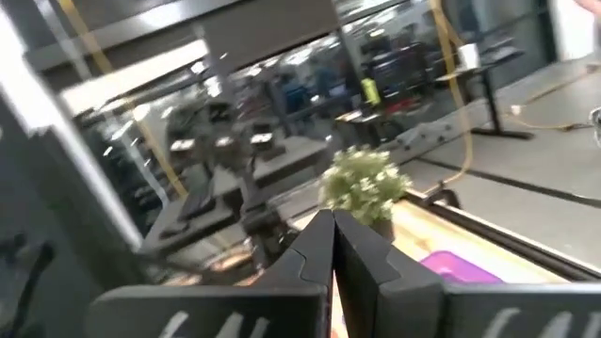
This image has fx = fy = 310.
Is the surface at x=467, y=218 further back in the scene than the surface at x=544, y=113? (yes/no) no
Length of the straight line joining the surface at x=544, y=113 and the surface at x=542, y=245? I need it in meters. about 3.33 m
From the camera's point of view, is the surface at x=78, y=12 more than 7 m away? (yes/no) no
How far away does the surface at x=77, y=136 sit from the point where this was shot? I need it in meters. about 3.30 m
